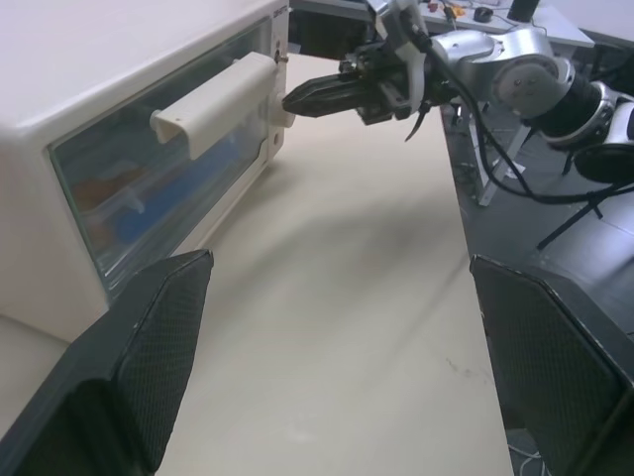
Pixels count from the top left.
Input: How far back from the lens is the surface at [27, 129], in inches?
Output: 6.1 in
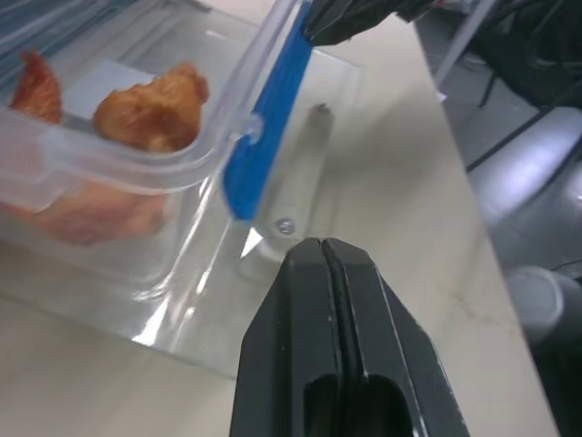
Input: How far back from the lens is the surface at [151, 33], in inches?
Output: 10.0 in
